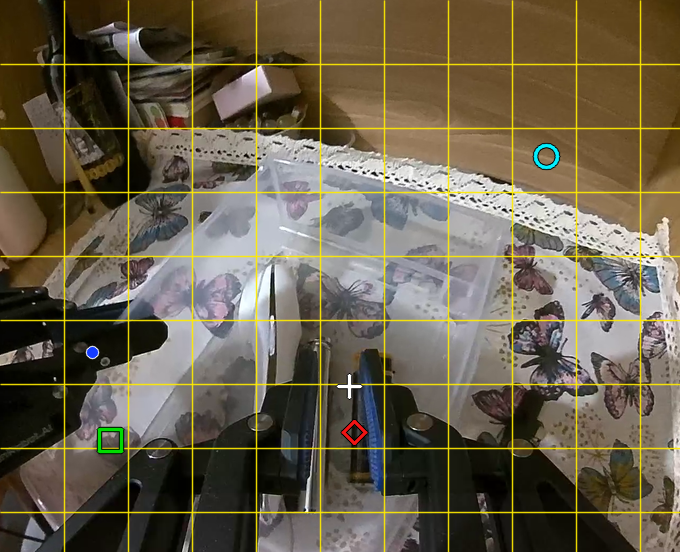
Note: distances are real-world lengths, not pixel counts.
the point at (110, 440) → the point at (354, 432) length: 7 inches
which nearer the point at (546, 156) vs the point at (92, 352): The point at (92, 352)
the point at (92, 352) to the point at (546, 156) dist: 16 inches
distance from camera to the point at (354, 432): 7 inches
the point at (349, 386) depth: 7 inches
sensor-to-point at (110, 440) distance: 6 inches
